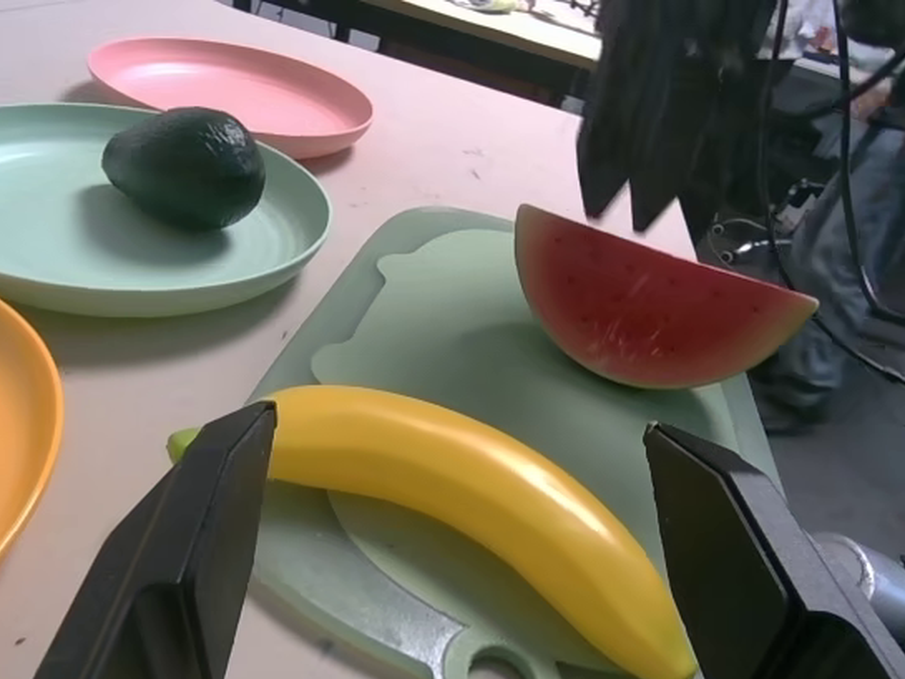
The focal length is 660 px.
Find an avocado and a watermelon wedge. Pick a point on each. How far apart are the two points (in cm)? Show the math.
Avocado: at (186, 165), depth ~ 28.7 cm
Watermelon wedge: at (645, 316), depth ~ 27.1 cm
Gap across the image ~ 20.8 cm
Depth gap = 28.7 - 27.1 = 1.6 cm
Distance = sqrt(gap across the image**2 + depth gap**2) = sqrt(20.8**2 + 1.6**2) = 20.9 cm
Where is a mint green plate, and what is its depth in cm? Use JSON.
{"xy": [2, 191], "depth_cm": 30.3}
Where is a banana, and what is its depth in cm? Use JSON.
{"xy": [409, 452], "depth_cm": 19.0}
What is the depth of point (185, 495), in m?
0.09
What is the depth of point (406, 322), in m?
0.30
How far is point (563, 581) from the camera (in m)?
0.18
